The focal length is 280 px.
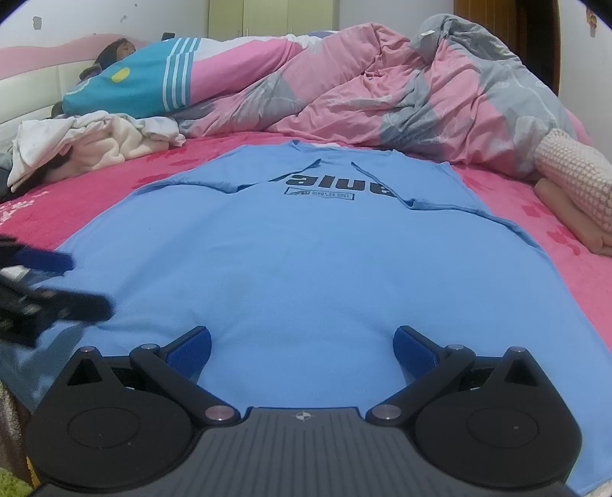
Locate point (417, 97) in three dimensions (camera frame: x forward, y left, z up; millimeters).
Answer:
(515, -246, 360)

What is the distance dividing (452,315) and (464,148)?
0.484 m

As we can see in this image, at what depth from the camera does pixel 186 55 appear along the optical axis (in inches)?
23.48

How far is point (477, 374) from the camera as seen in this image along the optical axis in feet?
0.246

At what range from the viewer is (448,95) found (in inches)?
18.86

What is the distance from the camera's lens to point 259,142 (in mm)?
560

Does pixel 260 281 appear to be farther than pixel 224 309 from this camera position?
Yes

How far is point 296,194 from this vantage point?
0.319m

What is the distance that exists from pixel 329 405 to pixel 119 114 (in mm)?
718

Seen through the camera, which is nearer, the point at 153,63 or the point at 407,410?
the point at 407,410

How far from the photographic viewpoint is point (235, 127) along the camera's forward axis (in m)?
0.638

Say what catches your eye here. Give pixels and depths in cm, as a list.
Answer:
- dark printed lettering (329, 181): 36.2 cm

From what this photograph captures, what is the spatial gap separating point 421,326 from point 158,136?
2.136 feet

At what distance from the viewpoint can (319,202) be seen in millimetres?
301

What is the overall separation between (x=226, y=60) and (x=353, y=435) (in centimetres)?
84.2

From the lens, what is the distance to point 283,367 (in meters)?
0.132

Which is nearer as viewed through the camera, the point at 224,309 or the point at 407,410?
the point at 407,410

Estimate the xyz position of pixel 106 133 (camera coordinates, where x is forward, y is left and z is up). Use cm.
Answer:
(47.9, 44.1, 28.8)
